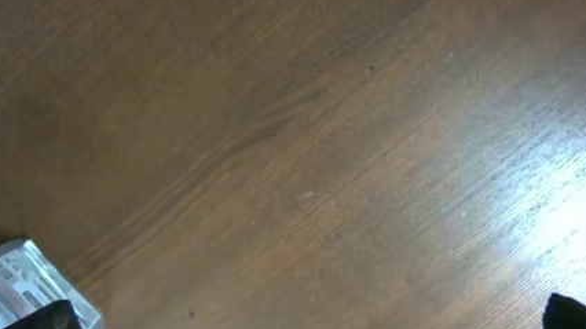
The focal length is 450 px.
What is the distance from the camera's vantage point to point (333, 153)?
38.2 cm

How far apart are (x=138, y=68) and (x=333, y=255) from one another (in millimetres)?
232

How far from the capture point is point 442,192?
1.268ft

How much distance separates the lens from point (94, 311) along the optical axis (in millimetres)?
397

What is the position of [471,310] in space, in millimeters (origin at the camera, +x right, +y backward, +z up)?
(162, -403, -132)

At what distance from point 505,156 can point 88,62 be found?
14.25 inches

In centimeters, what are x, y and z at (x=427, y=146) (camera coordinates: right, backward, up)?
(11.5, -38.0, 1.5)

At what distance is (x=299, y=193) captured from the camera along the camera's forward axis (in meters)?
0.388

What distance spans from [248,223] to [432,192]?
16.3 centimetres

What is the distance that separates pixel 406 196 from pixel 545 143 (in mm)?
126

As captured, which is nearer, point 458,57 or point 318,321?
point 458,57

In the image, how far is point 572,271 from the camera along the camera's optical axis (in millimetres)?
397

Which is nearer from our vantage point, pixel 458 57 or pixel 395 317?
pixel 458 57

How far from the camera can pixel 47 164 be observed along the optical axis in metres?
0.386

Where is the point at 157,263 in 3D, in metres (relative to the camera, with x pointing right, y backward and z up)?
(-0.121, -0.399, -0.088)

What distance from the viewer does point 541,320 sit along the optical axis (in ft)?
0.287

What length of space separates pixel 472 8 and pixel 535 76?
0.078 m

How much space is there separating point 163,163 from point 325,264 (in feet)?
0.550

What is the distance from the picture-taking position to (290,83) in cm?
37.3

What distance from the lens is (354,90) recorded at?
1.226 feet
